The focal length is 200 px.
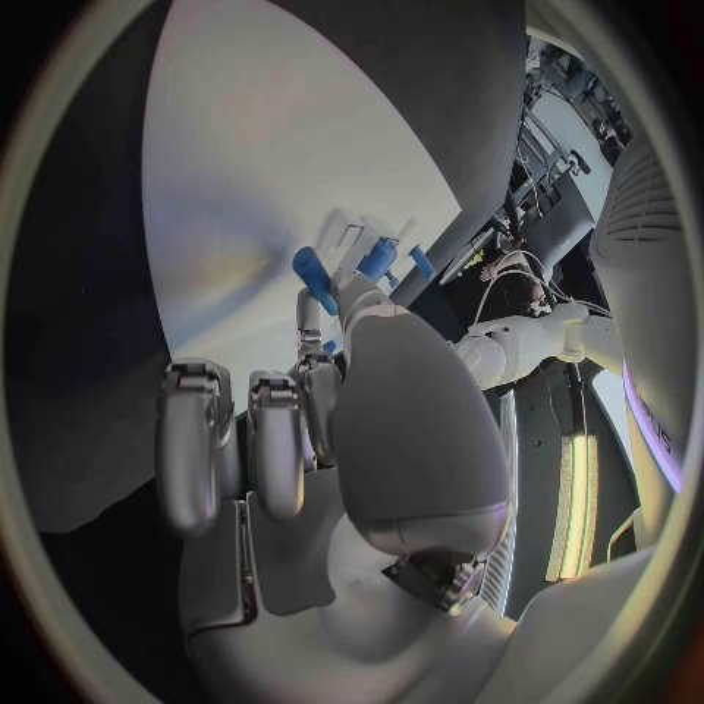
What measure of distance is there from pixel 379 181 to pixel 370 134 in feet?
0.121

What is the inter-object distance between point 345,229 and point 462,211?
1.007 ft

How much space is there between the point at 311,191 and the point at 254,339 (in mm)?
122

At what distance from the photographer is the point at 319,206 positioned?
10.8 centimetres

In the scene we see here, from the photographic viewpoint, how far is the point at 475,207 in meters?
0.324

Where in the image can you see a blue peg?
(316, 273)

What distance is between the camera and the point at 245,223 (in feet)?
0.277

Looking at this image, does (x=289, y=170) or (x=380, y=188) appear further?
(x=380, y=188)

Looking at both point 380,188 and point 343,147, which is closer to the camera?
point 343,147

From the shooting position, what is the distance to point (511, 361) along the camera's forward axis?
1.033ft

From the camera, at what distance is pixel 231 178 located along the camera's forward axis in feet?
0.203

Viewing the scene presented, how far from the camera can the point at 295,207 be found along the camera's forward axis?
9.8 centimetres

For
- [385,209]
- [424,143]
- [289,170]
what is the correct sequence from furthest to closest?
[385,209]
[424,143]
[289,170]

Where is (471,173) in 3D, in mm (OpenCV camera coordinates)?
(167, -191, 193)

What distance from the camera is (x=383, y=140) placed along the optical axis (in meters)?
0.092

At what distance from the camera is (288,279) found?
14.5 cm

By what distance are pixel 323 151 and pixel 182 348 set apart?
0.134 meters

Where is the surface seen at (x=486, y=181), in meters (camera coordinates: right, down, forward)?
(0.238, -0.233, 0.239)
